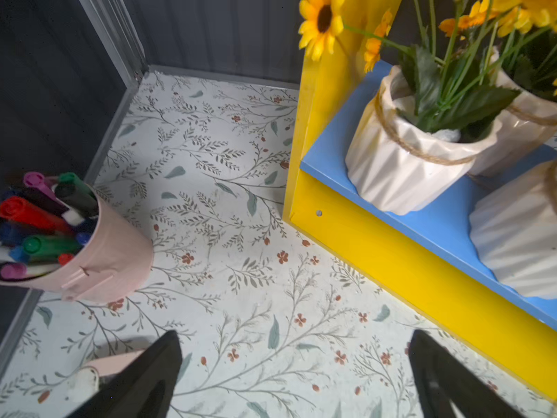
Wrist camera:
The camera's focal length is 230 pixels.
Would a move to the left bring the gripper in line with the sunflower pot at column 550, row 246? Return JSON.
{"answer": false}
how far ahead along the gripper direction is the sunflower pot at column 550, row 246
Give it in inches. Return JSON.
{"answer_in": 2.5}
